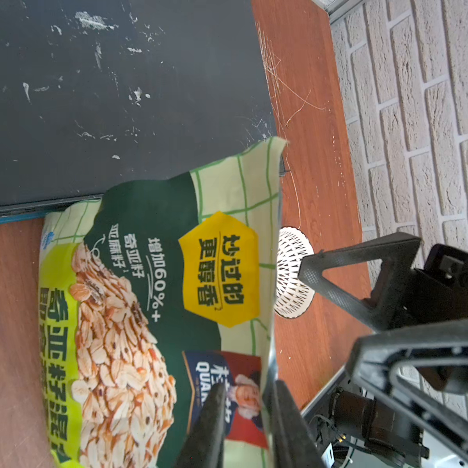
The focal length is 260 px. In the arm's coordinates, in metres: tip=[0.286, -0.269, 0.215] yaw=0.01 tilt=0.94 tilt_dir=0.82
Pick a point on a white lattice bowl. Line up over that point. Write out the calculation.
White lattice bowl: pixel (293, 247)
Spot straight below the gripper: (251, 389)
Offset right in the image: about 0.241 m
Offset up in the image: about 0.088 m
Image right, in the arm's axes = (cos(yaw), sin(yaw)) = (cos(0.01), sin(0.01)) = (1.000, 0.010)
Image up, in the arm's axes = (-sin(yaw), cos(yaw)) = (-0.010, 1.000)
Move = offset right * image right + offset up * image up = 0.241 * (1.000, 0.010) + 0.088 * (-0.010, 1.000) = (0.240, 0.090) m
Target = tip + move = (0.286, -0.269) + (0.240, 0.090) = (0.526, -0.179) m
Distance to move = sqrt(0.240^2 + 0.090^2) = 0.256 m
Lined up already (within 0.02 m)? 0.256 >= 0.02, so no
